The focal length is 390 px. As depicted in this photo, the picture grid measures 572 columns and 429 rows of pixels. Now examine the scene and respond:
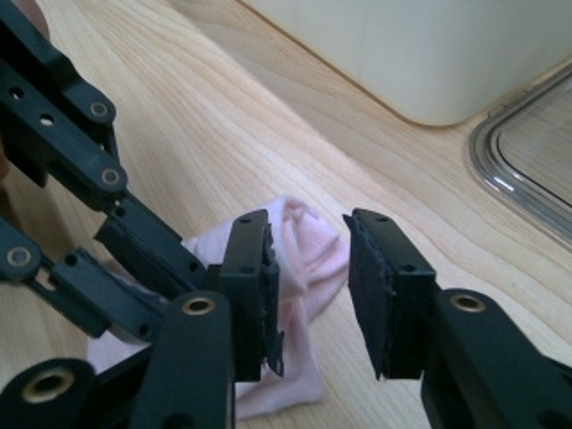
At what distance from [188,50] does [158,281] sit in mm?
184

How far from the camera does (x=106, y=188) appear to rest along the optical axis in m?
0.114

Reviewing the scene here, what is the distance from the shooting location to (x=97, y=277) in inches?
4.05

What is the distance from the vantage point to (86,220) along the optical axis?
174 millimetres

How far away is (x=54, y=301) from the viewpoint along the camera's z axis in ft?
0.337

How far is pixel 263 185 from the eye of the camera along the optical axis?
18.4cm

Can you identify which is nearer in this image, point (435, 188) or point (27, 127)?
point (27, 127)

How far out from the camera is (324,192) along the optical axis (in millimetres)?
181

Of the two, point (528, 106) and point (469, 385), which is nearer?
point (469, 385)

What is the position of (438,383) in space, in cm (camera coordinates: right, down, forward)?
(2.6, 2.9, 6.7)

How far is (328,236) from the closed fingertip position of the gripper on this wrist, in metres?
0.046

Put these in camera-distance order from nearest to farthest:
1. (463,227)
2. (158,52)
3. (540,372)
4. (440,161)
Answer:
(540,372) < (463,227) < (440,161) < (158,52)

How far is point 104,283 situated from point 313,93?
0.162 metres

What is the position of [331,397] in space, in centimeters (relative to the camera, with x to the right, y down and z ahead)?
(1.5, 6.1, 13.0)

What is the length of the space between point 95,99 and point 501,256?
0.531ft

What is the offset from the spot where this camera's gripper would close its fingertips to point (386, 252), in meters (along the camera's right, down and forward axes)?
(0.013, 0.001, -0.037)

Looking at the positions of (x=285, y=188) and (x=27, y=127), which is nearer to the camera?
(x=27, y=127)

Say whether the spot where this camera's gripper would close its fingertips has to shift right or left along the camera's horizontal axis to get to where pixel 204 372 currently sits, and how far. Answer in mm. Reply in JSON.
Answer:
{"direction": "left", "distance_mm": 17}

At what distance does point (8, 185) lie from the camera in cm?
18.7

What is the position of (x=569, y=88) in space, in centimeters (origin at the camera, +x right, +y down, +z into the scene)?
(15.9, -7.1, 21.9)

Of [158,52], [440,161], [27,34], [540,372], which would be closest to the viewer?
[540,372]

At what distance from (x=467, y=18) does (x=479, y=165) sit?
0.068 meters

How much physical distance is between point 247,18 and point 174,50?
0.196 feet

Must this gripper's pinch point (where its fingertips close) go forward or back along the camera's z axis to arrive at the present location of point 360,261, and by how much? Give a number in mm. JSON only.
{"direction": "back", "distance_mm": 26}

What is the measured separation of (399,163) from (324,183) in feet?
0.129

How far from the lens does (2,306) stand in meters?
0.150

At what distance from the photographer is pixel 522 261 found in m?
0.158
